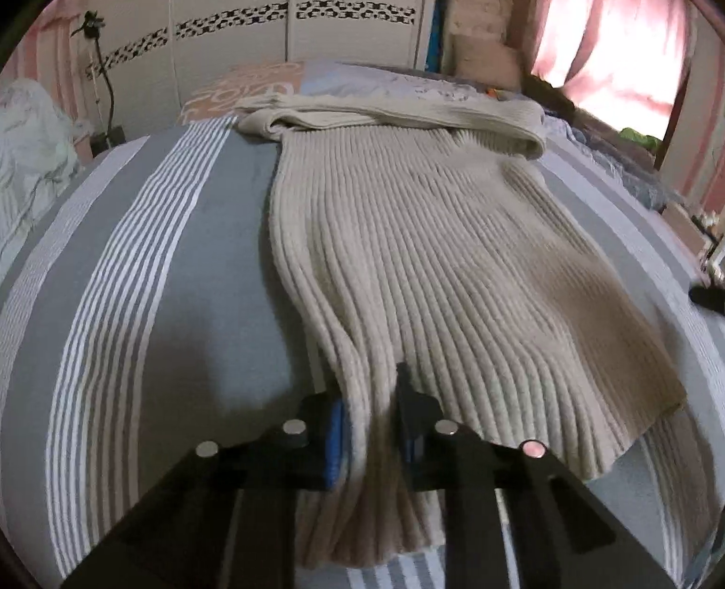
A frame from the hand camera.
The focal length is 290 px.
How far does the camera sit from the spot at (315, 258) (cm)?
16.5 cm

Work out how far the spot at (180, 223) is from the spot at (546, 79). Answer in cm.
262.9 cm

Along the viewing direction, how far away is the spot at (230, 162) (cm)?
27.1 cm

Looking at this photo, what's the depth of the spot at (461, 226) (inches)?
7.8 in

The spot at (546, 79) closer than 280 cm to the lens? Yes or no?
Yes

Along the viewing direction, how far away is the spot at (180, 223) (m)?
0.199 m

